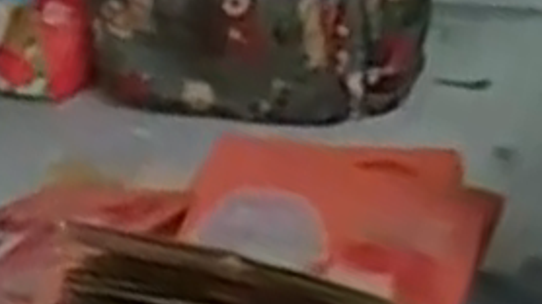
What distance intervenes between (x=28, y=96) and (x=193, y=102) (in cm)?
16.3

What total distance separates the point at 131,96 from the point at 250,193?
35.3cm

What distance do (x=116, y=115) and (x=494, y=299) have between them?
0.43 m

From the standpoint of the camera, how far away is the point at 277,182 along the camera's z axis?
80.4 cm

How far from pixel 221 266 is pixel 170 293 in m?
0.03

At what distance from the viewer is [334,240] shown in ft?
2.46

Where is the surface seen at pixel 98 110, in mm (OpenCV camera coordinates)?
(-137, -33, 1096)

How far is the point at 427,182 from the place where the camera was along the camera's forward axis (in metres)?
0.81

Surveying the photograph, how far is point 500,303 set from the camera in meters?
0.73

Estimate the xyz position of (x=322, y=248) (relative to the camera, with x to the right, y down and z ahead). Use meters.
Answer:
(0.028, 0.052, 0.744)

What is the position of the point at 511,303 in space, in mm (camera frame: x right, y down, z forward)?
(129, 81, 735)

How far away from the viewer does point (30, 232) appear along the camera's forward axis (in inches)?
32.25

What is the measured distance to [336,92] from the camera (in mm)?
1041

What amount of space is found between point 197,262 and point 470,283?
204 millimetres

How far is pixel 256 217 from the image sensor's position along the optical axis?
2.500 feet

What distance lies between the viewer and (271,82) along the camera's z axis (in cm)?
104.8

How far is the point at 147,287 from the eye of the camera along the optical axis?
1.953 feet
